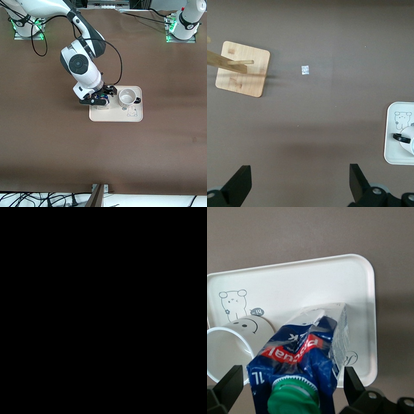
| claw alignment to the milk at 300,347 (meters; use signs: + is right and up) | [0.01, 0.03] |
